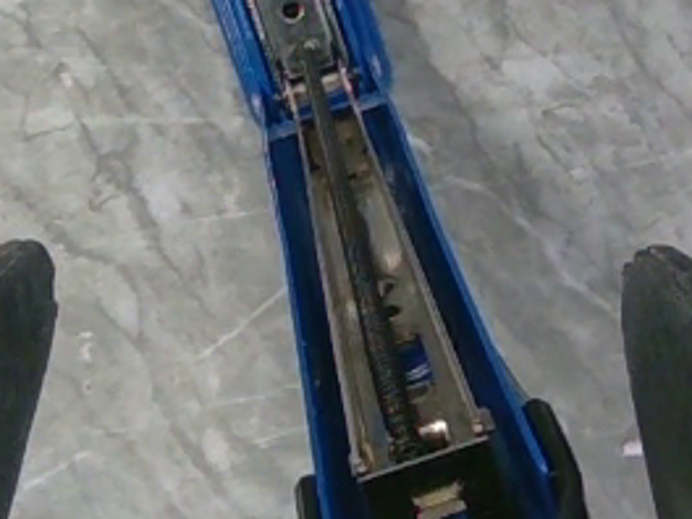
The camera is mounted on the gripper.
<question>Roughly how far is the spot at (x=203, y=373) from the spot at (x=321, y=72) in the actual scene, in cm? Leave out the unit.</question>
<answer>8.0</answer>
<question>What's the depth to the spot at (x=321, y=72), in cm? Leave out the unit.</question>
<answer>21.4</answer>
<question>How far from the camera would you say the spot at (x=116, y=137) is, in cm? Leave out the unit.</question>
<answer>25.2</answer>
<question>Estimate how far from the lens the spot at (x=127, y=504) is. [cm] Leave out the unit.</question>
<answer>26.2</answer>
<question>How far does the camera sit from the spot at (x=231, y=174), in cm? Leave out the unit.</question>
<answer>25.3</answer>
<question>What's the range from the camera to the spot at (x=69, y=166), in cm? Leave out the unit.</question>
<answer>25.2</answer>
<question>How far away from the viewer does the spot at (x=557, y=292) sit, in cm? Leave out the unit.</question>
<answer>25.7</answer>
<question>Determine whether the spot at (x=203, y=373) is located at a distance greater than 42 centimeters from the camera.</question>
<answer>nope</answer>
